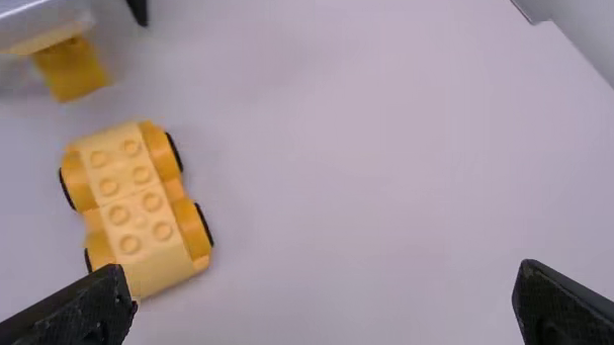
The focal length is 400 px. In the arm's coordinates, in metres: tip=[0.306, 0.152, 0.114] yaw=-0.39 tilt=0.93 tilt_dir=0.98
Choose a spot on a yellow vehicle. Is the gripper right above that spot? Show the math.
Yellow vehicle: pixel (147, 228)
Spot straight below the gripper: (254, 312)
Error right in the image ~ -0.060 m
Error up in the image ~ 0.036 m
Image right, in the arm's axes = (cos(yaw), sin(yaw)) = (cos(-0.39), sin(-0.39)) = (0.925, -0.380)
Image up, in the arm's axes = (-sin(yaw), cos(yaw)) = (0.380, 0.925)
Move = error right * image right + error up * image up = -0.060 * (0.925, -0.380) + 0.036 * (0.380, 0.925) = (-0.042, 0.056) m
New position = tip + move = (0.306, 0.152) + (-0.042, 0.056) = (0.264, 0.208) m
Length of the move = sqrt((-0.042)**2 + 0.056**2) = 0.070 m
Lined up (within 0.02 m)? 0.070 >= 0.02, so no
